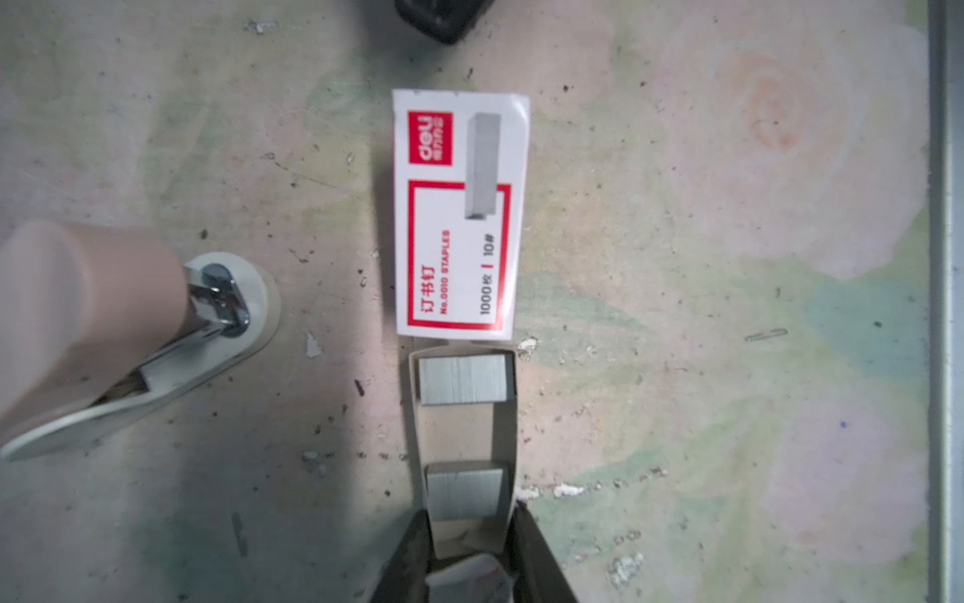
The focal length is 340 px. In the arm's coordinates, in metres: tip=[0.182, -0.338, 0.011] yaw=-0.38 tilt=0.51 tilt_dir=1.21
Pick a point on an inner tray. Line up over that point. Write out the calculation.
Inner tray: at (503, 433)
Where the gripper would land: (466, 525)
Error right in the picture ≈ 0.010 m
Error up in the picture ≈ 0.022 m
Picture right, in the arm's axes = (cos(yaw), sin(yaw)) = (cos(-0.38), sin(-0.38)) = (0.929, -0.371)
Picture up, in the arm's axes = (-sin(yaw), cos(yaw)) = (0.371, 0.929)
Move = error right × picture right + error up × picture up = 0.010 × (0.929, -0.371) + 0.022 × (0.371, 0.929) = (0.017, 0.017) m
Goal = tip + move = (0.182, -0.338) + (0.017, 0.017) = (0.199, -0.321) m
Distance to move = √(0.017² + 0.017²) = 0.024 m
Lined up before the move (within 0.02 m)? 0.024 ≥ 0.02, so no
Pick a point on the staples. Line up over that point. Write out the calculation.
Staples: at (462, 380)
Where the gripper would land: (466, 525)
Error right in the picture ≈ -0.001 m
Error up in the picture ≈ 0.037 m
Picture right, in the arm's axes = (cos(yaw), sin(yaw)) = (cos(-0.38), sin(-0.38)) = (0.929, -0.371)
Picture up, in the arm's axes = (-sin(yaw), cos(yaw)) = (0.371, 0.929)
Move = error right × picture right + error up × picture up = -0.001 × (0.929, -0.371) + 0.037 × (0.371, 0.929) = (0.013, 0.035) m
Goal = tip + move = (0.182, -0.338) + (0.013, 0.035) = (0.195, -0.303) m
Distance to move = √(0.013² + 0.035²) = 0.037 m
Lined up before the move (within 0.02 m)? 0.037 ≥ 0.02, so no
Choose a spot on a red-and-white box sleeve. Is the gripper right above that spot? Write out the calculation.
Red-and-white box sleeve: at (458, 219)
Where the gripper would land: (466, 525)
Error right in the picture ≈ -0.001 m
Error up in the picture ≈ 0.074 m
Picture right, in the arm's axes = (cos(yaw), sin(yaw)) = (cos(-0.38), sin(-0.38)) = (0.929, -0.371)
Picture up, in the arm's axes = (-sin(yaw), cos(yaw)) = (0.371, 0.929)
Move = error right × picture right + error up × picture up = -0.001 × (0.929, -0.371) + 0.074 × (0.371, 0.929) = (0.027, 0.069) m
Goal = tip + move = (0.182, -0.338) + (0.027, 0.069) = (0.209, -0.269) m
Distance to move = √(0.027² + 0.069²) = 0.074 m
Lined up (within 0.02 m)? 0.074 ≥ 0.02, so no
